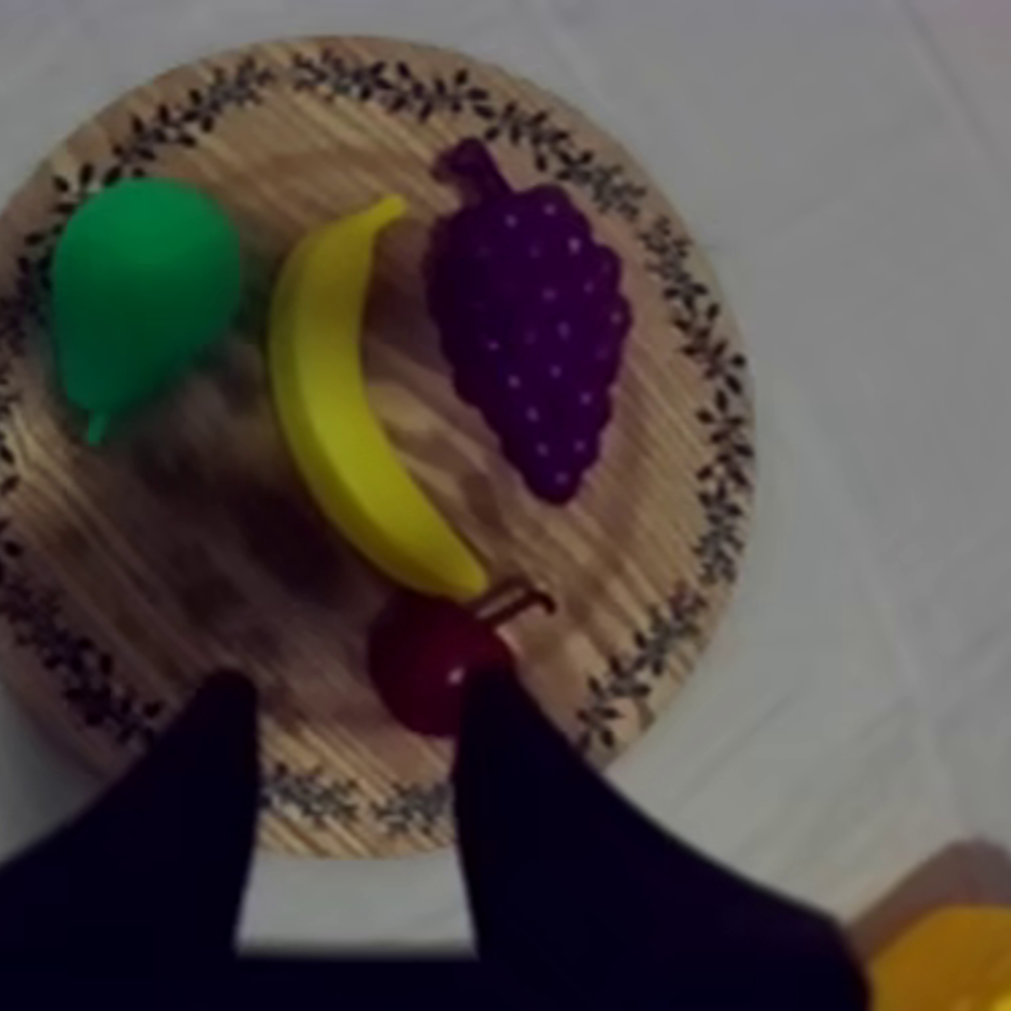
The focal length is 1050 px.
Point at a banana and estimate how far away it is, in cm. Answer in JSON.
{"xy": [377, 506], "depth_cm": 34.2}
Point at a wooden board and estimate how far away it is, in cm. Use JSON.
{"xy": [151, 563], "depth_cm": 35.6}
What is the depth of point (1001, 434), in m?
0.438
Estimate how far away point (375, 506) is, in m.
0.342
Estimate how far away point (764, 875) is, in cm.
40.4
